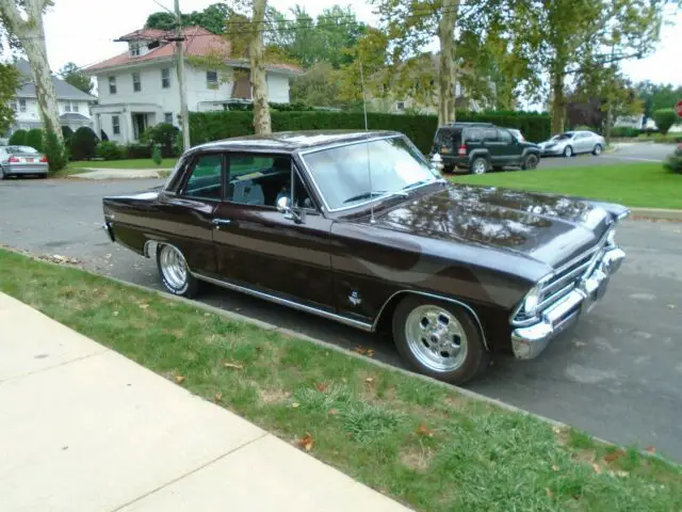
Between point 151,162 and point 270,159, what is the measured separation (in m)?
26.2

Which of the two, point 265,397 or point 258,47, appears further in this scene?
point 258,47

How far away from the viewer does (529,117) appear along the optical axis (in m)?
40.4

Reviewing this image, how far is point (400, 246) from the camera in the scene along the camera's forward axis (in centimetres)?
412

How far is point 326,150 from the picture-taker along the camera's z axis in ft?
16.5

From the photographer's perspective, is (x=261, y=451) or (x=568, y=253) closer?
(x=261, y=451)

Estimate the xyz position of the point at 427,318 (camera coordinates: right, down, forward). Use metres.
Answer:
(0.61, 0.44, 4.21)

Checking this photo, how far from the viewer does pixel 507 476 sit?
9.39 feet

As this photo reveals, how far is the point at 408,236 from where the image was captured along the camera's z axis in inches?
164

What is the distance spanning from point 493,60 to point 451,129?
17.6 m

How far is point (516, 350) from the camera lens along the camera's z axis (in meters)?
3.74

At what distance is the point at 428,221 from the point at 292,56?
215 feet

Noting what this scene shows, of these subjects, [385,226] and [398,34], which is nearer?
[385,226]

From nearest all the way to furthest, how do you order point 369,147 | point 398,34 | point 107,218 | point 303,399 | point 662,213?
point 303,399
point 369,147
point 107,218
point 662,213
point 398,34

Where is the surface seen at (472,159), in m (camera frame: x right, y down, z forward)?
(4.68, -3.43, 21.14)

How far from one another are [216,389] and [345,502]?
57.5 inches

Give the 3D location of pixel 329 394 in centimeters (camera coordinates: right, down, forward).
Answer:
(-7, 88, 379)

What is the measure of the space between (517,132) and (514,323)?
70.7ft

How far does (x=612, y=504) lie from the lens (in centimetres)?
269

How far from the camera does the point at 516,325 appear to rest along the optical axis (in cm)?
373

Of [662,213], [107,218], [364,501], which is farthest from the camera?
[662,213]

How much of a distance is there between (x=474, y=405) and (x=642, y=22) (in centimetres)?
3500

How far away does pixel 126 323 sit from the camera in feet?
17.0
